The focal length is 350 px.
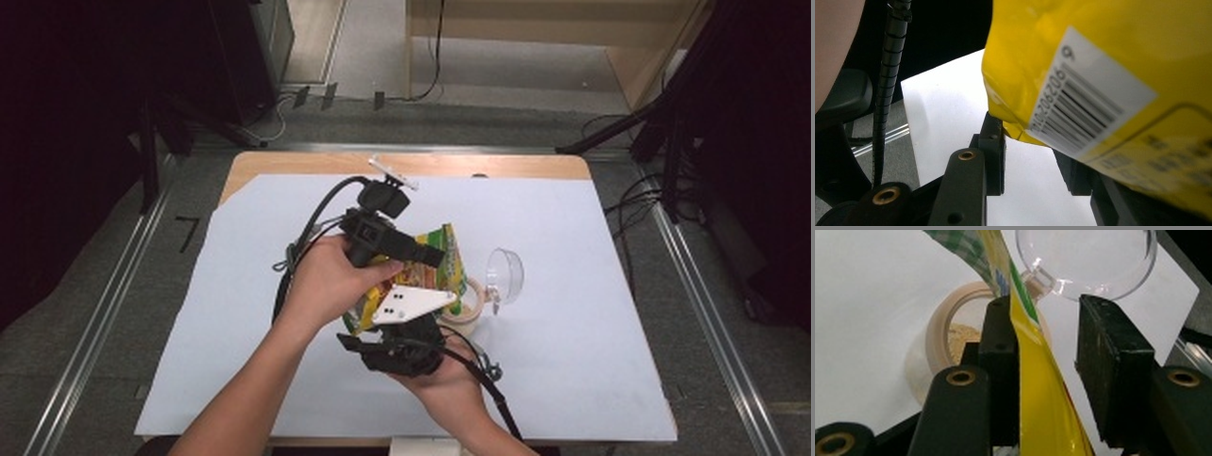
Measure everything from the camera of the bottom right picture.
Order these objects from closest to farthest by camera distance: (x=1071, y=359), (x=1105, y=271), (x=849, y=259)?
(x=1105, y=271), (x=849, y=259), (x=1071, y=359)

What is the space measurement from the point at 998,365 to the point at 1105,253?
0.14 metres

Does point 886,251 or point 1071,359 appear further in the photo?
point 1071,359

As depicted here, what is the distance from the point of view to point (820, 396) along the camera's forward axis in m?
0.25

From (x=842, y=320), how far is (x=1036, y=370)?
0.23 meters

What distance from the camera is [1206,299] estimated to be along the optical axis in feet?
5.17

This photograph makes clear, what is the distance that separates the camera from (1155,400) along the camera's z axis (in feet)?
0.24

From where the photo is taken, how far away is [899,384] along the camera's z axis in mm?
272

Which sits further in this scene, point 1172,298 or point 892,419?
point 1172,298

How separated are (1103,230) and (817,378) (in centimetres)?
21.7

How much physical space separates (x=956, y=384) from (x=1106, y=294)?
0.509ft

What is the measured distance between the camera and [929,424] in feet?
0.20

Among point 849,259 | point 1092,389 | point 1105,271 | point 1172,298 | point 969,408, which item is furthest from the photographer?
point 1172,298

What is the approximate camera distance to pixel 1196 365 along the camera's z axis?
1444 millimetres

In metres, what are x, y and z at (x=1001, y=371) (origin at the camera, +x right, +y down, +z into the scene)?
(-0.003, 0.007, 0.082)

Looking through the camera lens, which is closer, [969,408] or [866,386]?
[969,408]

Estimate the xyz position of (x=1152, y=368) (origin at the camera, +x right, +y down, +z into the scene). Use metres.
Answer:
(0.031, 0.006, 0.079)

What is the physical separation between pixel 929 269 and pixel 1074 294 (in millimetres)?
148

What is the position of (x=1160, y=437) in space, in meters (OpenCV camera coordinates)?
(0.031, 0.020, 0.075)

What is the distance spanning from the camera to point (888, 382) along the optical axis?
0.881 ft

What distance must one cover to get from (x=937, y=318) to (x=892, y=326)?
0.09 m

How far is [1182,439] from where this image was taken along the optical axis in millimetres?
61

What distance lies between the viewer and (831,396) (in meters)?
0.25
